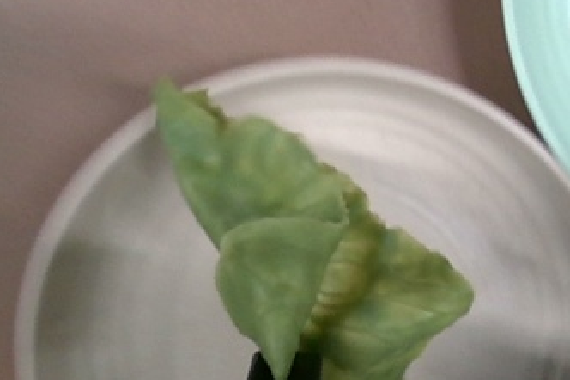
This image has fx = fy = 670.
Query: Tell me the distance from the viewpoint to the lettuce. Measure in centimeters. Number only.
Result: 14.7
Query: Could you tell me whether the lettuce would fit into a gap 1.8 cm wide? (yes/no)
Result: no
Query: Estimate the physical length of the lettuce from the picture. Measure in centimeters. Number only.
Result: 7.5
